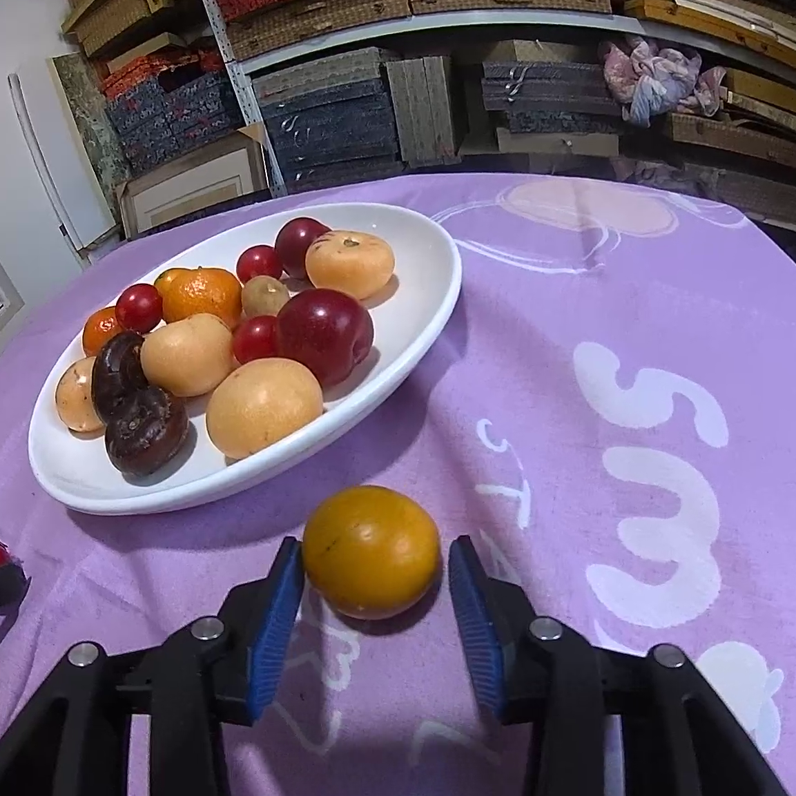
With the gripper opened to 2 centimetres, will the orange seen at (368, 542) fit between the fingers?
A) No B) Yes
Answer: A
Of the orange seen at (368, 542) and the pale peach-coloured round fruit seen at (272, 396), which sits deeper in the scene?
A) the orange B) the pale peach-coloured round fruit
Answer: B
Estimate depth: the white plate.
A) 8 centimetres B) 18 centimetres C) 2 centimetres D) 4 centimetres
Answer: B
